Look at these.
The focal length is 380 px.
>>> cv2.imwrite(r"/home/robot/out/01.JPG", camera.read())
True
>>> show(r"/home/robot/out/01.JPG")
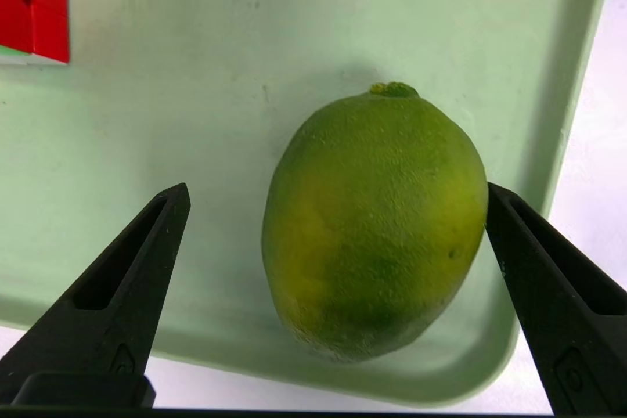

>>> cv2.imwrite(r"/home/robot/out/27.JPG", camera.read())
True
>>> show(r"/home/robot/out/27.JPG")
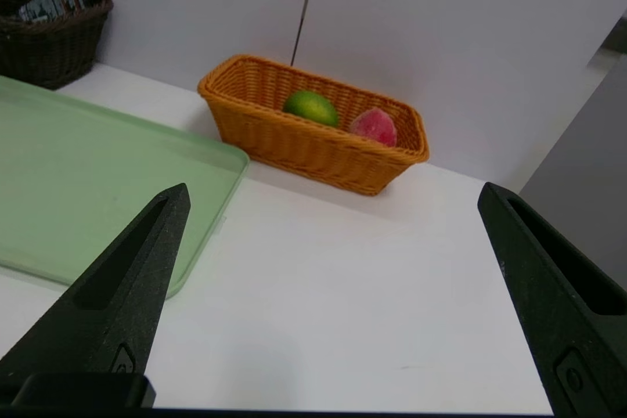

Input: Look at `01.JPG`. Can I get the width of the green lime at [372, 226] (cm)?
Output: About 5.8 cm.
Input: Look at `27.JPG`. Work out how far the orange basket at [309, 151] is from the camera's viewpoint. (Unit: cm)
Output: The camera is 46.8 cm from the orange basket at [309, 151].
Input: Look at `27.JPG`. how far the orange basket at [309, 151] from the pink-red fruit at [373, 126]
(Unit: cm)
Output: Around 10.1 cm.
